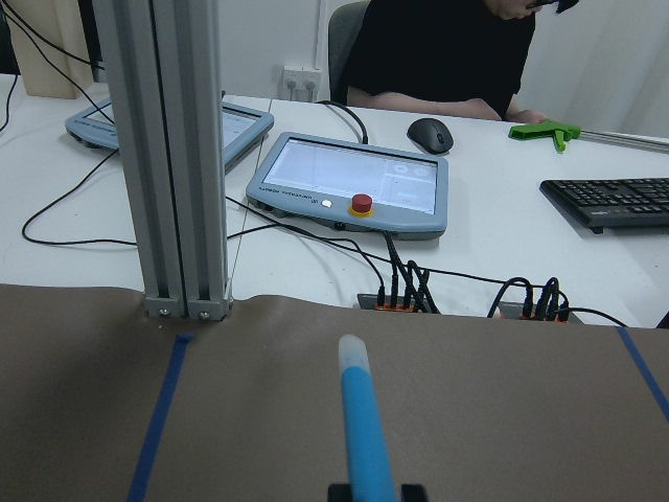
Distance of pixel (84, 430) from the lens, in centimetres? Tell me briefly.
Pixel (84, 430) appears at a camera distance of 33.0 cm.
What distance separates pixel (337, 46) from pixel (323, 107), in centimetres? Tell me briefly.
The real-world distance between pixel (337, 46) and pixel (323, 107) is approximately 30.0 cm.
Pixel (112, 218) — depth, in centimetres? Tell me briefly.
Measured from the camera, pixel (112, 218) is 68.0 cm away.
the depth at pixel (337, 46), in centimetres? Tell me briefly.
The camera is separated from pixel (337, 46) by 124.9 cm.
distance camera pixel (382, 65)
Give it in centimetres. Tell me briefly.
Pixel (382, 65) sits 114.5 cm from the camera.
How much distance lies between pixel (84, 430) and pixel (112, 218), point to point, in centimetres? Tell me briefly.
Measured in 3D, the distance from pixel (84, 430) to pixel (112, 218) is 41.3 cm.
